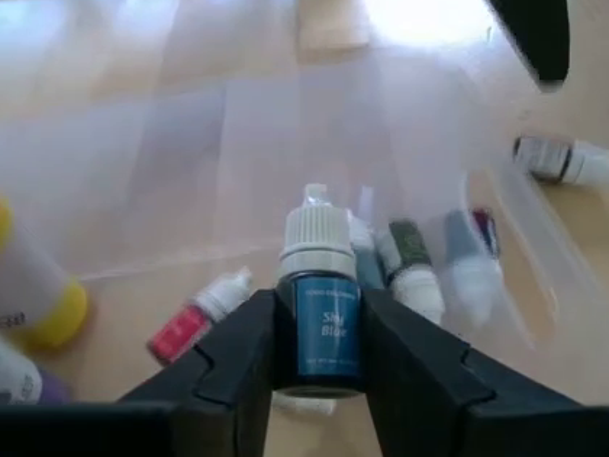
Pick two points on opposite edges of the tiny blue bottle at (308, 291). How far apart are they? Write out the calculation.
Physical size ≈ 1.7 cm
Edges: (277, 292), (360, 290)
Apparent size = √((360 − 277)² + (292 − 290)²) = 83 px
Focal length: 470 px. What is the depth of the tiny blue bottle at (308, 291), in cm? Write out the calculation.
Distance from the camera = focal length × physical size / apparent size = 470 × 1.7 / 83 = 9.6 cm
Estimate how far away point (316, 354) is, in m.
0.089
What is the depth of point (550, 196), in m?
0.209
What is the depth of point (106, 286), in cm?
21.1
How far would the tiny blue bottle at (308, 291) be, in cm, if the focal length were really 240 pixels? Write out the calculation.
Distance from the camera = focal length × physical size / apparent size = 240 × 1.7 / 83 = 4.9 cm
